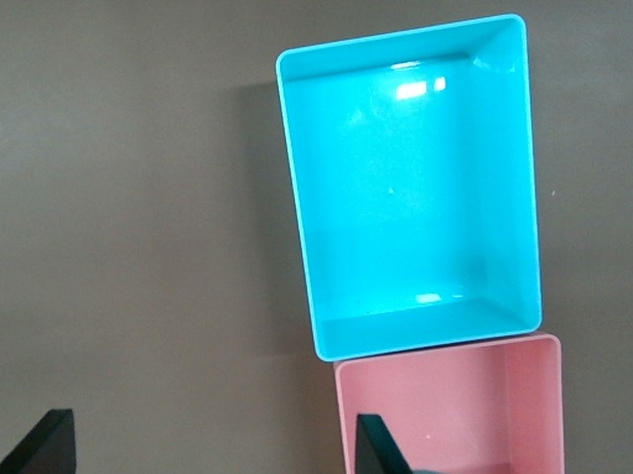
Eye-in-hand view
Ignore everything else; how wide is the rectangular light cyan-blue plastic bin at <409, 123>?
Answer:
Approximately 25.2 cm
Looking at this photo, what's the depth of the rectangular light cyan-blue plastic bin at <409, 123>?
Answer:
Approximately 56.3 cm
